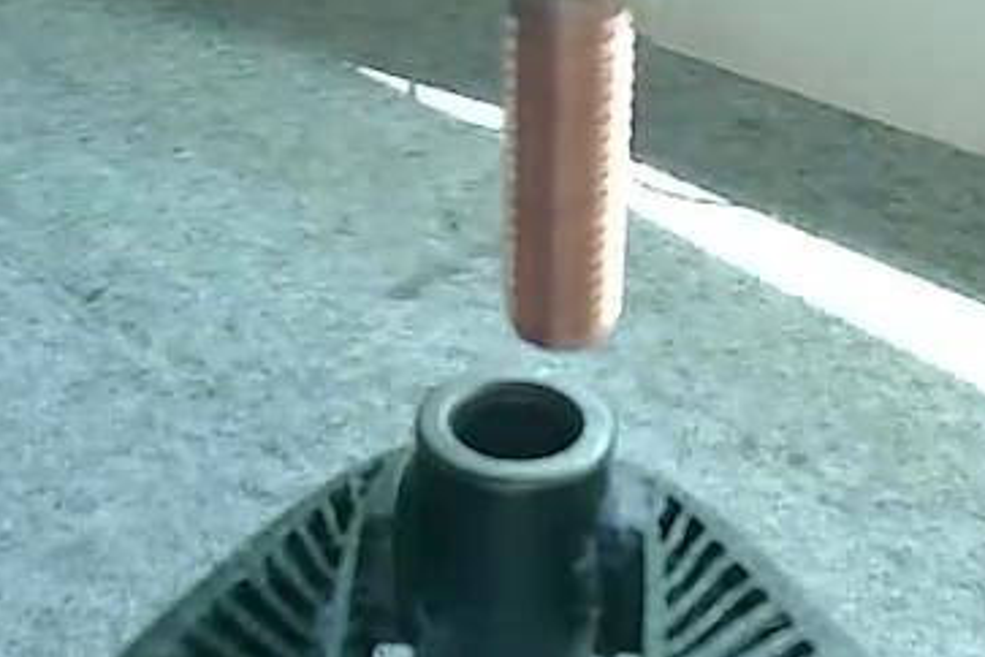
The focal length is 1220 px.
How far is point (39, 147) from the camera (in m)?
0.45
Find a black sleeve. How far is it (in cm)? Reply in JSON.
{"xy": [511, 538], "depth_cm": 10.9}
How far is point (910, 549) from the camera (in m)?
0.30
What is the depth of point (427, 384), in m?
0.34
